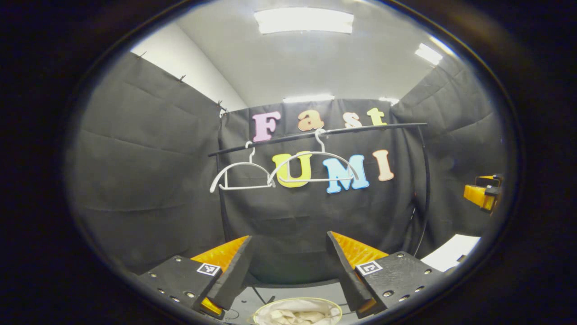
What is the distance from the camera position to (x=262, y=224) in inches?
37.74

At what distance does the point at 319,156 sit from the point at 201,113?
3.880 feet

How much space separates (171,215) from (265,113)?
135.7 cm

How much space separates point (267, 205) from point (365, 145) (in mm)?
944

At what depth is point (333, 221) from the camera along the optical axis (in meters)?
0.91

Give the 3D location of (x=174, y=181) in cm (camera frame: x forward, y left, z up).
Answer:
(67.3, 70.0, -12.0)

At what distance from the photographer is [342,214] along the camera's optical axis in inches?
36.05

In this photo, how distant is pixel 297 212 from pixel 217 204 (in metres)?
0.61

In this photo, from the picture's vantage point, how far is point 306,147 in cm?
115.3

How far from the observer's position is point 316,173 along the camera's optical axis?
1.08m

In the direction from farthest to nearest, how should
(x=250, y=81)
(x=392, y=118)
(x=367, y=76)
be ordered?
(x=250, y=81) → (x=367, y=76) → (x=392, y=118)

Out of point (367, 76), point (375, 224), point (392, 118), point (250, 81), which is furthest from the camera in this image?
point (250, 81)

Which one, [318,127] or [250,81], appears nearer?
[318,127]

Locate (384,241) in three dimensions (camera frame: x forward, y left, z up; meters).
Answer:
(0.752, -0.731, -0.670)

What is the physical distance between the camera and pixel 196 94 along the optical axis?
107.3cm

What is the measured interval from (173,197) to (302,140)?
1074 millimetres

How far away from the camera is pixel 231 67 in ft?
7.31

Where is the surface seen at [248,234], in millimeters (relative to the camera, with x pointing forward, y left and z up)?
(939, 300, -610)

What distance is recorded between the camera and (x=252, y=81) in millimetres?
2706

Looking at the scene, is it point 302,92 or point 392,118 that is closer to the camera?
point 392,118

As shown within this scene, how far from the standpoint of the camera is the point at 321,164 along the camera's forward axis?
3.607ft

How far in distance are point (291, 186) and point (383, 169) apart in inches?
29.15
